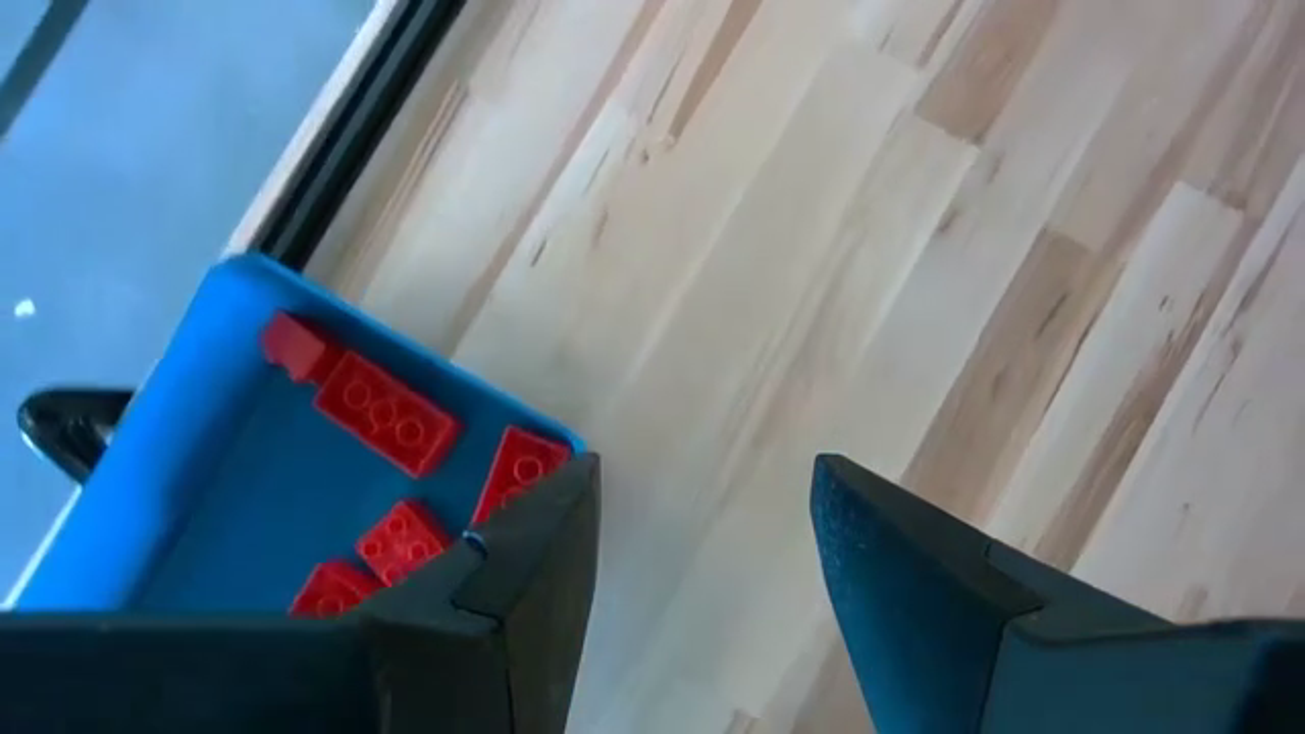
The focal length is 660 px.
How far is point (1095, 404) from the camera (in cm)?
31.2
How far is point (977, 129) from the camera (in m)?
0.328
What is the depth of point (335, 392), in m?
0.317
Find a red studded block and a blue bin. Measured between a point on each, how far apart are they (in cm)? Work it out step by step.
Red studded block: pixel (396, 421), depth ≈ 31.4 cm
Blue bin: pixel (237, 490), depth ≈ 33.9 cm
Offset across the image ≈ 10.0 cm
Depth offset = 33.9 − 31.4 = 2.5 cm
Distance = √(offset across the image² + depth offset²) = √(10.0² + 2.5²) = 10.3 cm
